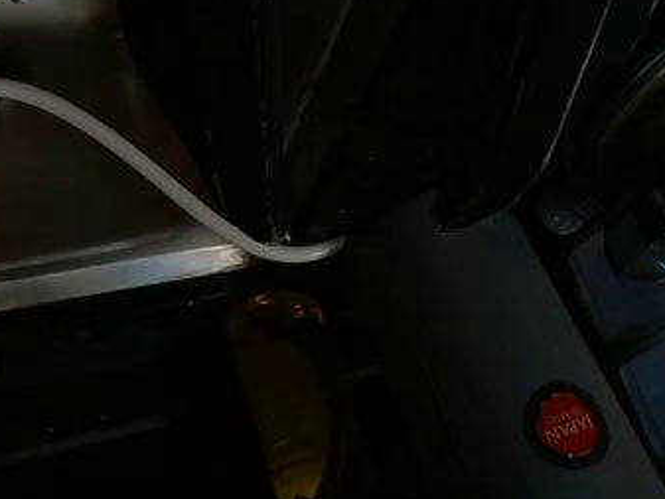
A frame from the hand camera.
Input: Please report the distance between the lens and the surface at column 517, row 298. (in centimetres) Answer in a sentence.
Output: The surface at column 517, row 298 is at a depth of 45.1 cm.
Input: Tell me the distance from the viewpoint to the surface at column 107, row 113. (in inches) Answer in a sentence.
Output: In this image, the depth of the surface at column 107, row 113 is roughly 19.7 in.
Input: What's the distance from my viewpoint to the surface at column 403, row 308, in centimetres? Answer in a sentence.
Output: Along the camera's viewing axis, the surface at column 403, row 308 is 45.7 cm out.
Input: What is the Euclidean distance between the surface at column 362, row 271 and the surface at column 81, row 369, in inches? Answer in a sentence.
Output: The distance of the surface at column 362, row 271 from the surface at column 81, row 369 is about 8.2 in.
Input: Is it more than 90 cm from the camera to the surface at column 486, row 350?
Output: no
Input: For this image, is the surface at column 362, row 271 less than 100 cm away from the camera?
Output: yes
